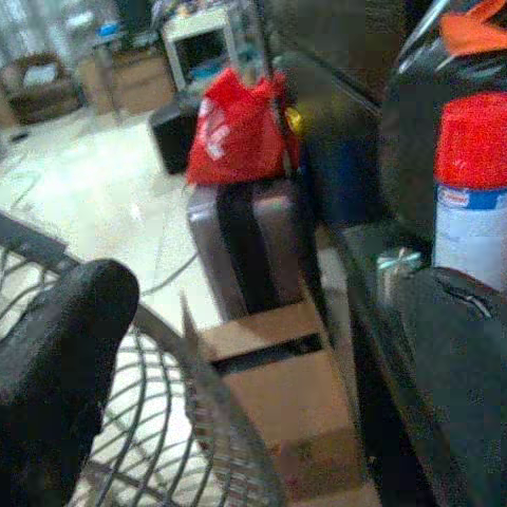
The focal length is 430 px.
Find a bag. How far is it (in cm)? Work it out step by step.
Location: (238, 145)
Edges: (234, 181), (242, 83)
Apparent size = sqrt((242 - 234)^2 + (181 - 83)^2) = 98 px
Real size: about 19.8 cm
Depth = focal length * real size / apparent size = 430 * 19.8 / 98 = 86.9 cm
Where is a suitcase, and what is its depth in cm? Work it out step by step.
Location: (252, 238)
Edges: (200, 257), (311, 227)
Apparent size = sqrt((311 - 200)^2 + (257 - 227)^2) = 115 px
Real size: about 24.5 cm
Depth = focal length * real size / apparent size = 430 * 24.5 / 115 = 91.6 cm
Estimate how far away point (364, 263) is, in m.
0.482
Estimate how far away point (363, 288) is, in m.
0.478
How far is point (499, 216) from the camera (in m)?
0.299
